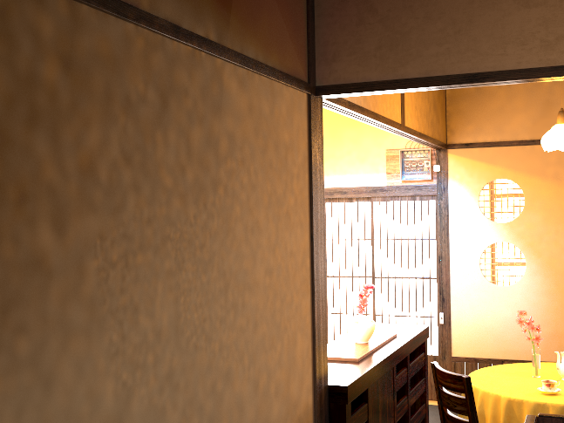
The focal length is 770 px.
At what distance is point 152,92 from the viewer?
2.44m

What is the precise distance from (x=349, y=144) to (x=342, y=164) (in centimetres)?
22

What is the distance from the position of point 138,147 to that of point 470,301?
564 cm

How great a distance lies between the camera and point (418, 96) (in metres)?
6.31

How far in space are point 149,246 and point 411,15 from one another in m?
1.96

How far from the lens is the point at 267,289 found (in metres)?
3.28

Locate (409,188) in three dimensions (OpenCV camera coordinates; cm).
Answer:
(125, -22, 763)

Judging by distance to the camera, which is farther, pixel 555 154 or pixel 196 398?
pixel 555 154

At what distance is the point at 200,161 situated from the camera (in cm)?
273

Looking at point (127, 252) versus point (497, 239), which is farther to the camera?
point (497, 239)

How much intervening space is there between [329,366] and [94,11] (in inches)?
111

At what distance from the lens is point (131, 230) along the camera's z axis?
231 centimetres

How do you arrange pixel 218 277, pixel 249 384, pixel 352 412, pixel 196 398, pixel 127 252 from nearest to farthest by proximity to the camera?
pixel 127 252 → pixel 196 398 → pixel 218 277 → pixel 249 384 → pixel 352 412

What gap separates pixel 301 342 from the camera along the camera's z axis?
366cm

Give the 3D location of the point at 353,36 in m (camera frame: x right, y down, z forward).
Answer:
(0.35, -0.86, 3.81)

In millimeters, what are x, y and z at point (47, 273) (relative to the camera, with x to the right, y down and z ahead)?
(-594, 157, 1949)

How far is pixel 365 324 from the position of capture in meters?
5.05

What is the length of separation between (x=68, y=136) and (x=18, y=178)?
229mm

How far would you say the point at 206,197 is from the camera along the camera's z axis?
277 cm

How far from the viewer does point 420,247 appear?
9.41 metres

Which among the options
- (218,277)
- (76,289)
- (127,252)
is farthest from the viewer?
(218,277)

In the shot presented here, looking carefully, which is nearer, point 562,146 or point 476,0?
point 476,0

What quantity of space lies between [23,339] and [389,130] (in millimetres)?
4117
